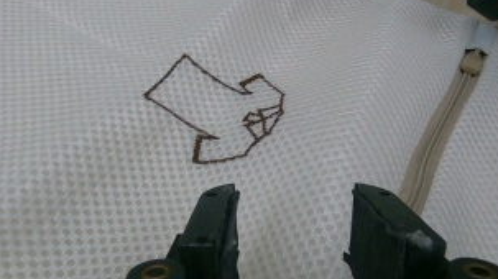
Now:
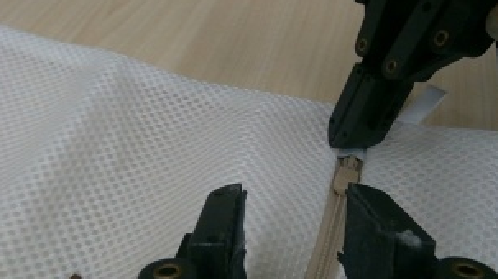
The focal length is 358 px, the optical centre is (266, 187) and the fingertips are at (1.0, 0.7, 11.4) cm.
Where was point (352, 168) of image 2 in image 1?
[477, 57]
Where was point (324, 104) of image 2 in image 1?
[456, 14]
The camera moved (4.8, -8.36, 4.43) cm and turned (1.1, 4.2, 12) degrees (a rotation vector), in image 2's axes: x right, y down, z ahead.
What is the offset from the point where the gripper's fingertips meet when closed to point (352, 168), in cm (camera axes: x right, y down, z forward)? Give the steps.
In image 1: (477, 57)
Lens distortion: small
Corrected for the turn = (477, 57) rotated by (-1.1, -4.2, -12) degrees = (413, 33)
Parallax in y = 33 - 168 = -135 px
Pixels from centre = 33 - 187 = -154 px
Depth = (focal length * move down - pixels from centre * move ahead) / parallax = (358 * (-8.36) - (-154) * 4.43) / (-135) = (-2992.88 - (-682.22)) / (-135) = -2310.66 / (-135) = 17.1 cm
Right of the camera = (x - centre x) * depth / focal length = (352 - 266) * 17.1 / 358 = 4.1 cm
Down from the camera = (y - centre y) * depth / focal length = (168 - 187) * 17.1 / 358 = -0.9 cm
Offset = (right, down, depth) - fingertips = (4.1, -0.9, 17.1) - (1.0, 0.7, 11.4) = (3.1, -1.6, 5.7) cm
Between the fingers? no
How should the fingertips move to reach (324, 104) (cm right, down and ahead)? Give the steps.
In image 1: (456, 14)
Lens distortion: small
Corrected for the turn = (456, 14) rotated by (-1.1, -4.2, -12) degrees = (385, -4)
Parallax in y = -4 - 104 = -108 px
Pixels from centre = -4 - 187 = -191 px
Depth = (focal length * move down - pixels from centre * move ahead) / parallax = (358 * (-8.36) - (-191) * 4.43) / (-108) = (-2992.88 - (-846.13)) / (-108) = -2146.75 / (-108) = 19.9 cm
Right of the camera = (x - centre x) * depth / focal length = (324 - 266) * 19.9 / 358 = 3.2 cm
Down from the camera = (y - centre y) * depth / focal length = (104 - 187) * 19.9 / 358 = -4.6 cm
Offset = (right, down, depth) - fingertips = (3.2, -4.6, 19.9) - (1.0, 0.7, 11.4) = (2.2, -5.3, 8.5) cm
Between the fingers? no
